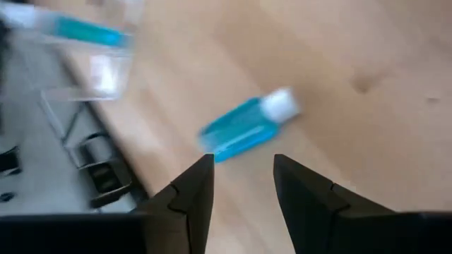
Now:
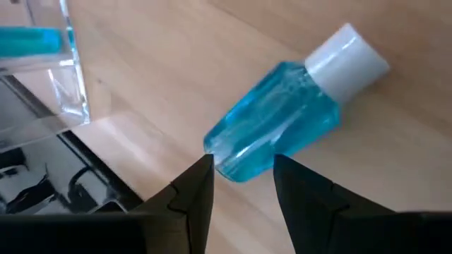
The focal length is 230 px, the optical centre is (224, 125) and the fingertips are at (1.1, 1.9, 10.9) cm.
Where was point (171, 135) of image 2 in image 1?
[176, 125]
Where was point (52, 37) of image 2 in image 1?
[111, 35]
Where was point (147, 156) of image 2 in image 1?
[154, 136]
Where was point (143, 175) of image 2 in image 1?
[145, 150]
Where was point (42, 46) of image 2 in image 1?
[99, 38]
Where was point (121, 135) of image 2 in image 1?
[138, 117]
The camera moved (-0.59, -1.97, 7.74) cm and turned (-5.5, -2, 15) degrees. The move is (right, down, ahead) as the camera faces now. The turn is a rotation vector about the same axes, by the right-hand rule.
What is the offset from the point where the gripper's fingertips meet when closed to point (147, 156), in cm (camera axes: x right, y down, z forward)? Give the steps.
Match in image 1: (154, 136)
Lens distortion: small
With the camera's turn undone = (154, 136) rotated by (5.5, 2, -15) degrees = (165, 131)
Parallax in y = 131 − 156 = -25 px
Pixels from centre = 131 − 125 = 6 px
Depth = (focal length × move down − pixels from centre × move ahead) / parallax = (230 × (-1.97) − 6 × 7.74) / (-25) = (-453.1 − 46.44) / (-25) = -499.54 / (-25) = 20.0 cm
Right of the camera = (x − centre x) × depth / focal length = (147 − 224) × 20.0 / 230 = -6.7 cm
Down from the camera = (y − centre y) × depth / focal length = (156 − 125) × 20.0 / 230 = 2.7 cm
From the fingertips = (right, down, depth) − fingertips = (-6.7, 2.7, 20.0) − (1.1, 1.9, 10.9) = (-7.8, 0.8, 9.1) cm
If I closed now, would that point be between the fingertips? no
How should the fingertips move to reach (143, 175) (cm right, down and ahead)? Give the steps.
Match in image 1: (145, 150)
Lens distortion: small
With the camera's turn undone = (145, 150) rotated by (5.5, 2, -15) degrees = (161, 146)
Parallax in y = 146 − 175 = -29 px
Pixels from centre = 146 − 125 = 21 px
Depth = (focal length × move down − pixels from centre × move ahead) / parallax = (230 × (-1.97) − 21 × 7.74) / (-29) = (-453.1 − 162.54) / (-29) = -615.64 / (-29) = 21.2 cm
Right of the camera = (x − centre x) × depth / focal length = (143 − 224) × 21.2 / 230 = -7.5 cm
Down from the camera = (y − centre y) × depth / focal length = (175 − 125) × 21.2 / 230 = 4.6 cm
From the fingertips = (right, down, depth) − fingertips = (-7.5, 4.6, 21.2) − (1.1, 1.9, 10.9) = (-8.6, 2.7, 10.3) cm
If I closed now, would that point be between the fingertips? no
